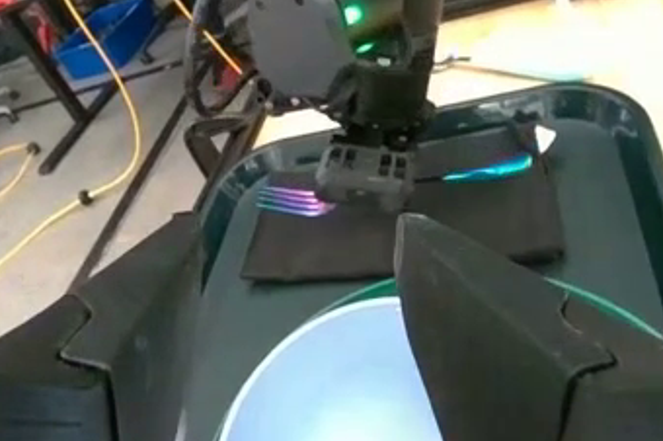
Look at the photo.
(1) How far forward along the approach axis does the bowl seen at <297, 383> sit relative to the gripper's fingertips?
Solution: 16 cm
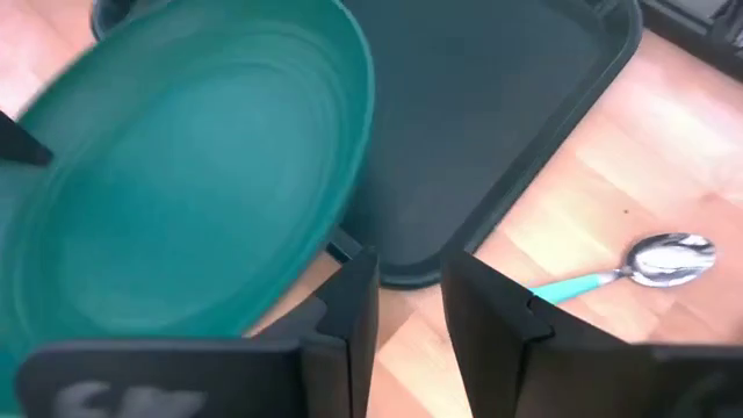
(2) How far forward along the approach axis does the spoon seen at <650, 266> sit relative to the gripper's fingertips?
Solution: 16 cm
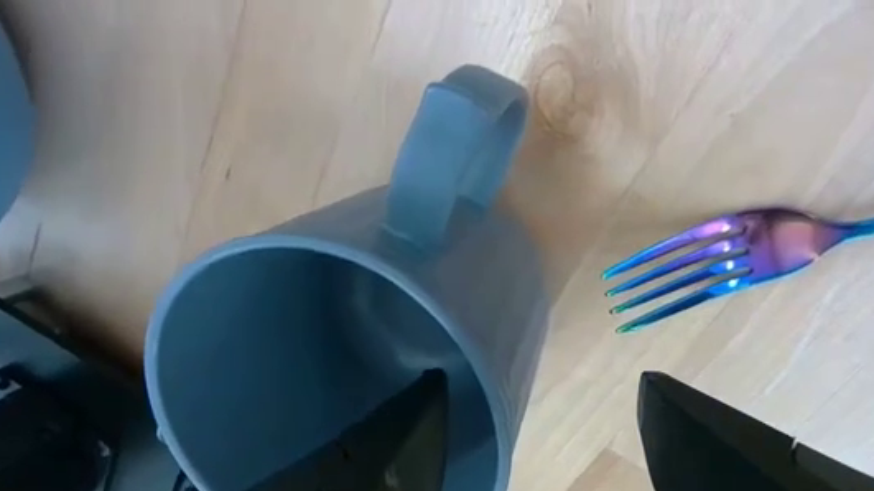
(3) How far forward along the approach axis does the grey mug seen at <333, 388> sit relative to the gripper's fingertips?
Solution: 6 cm
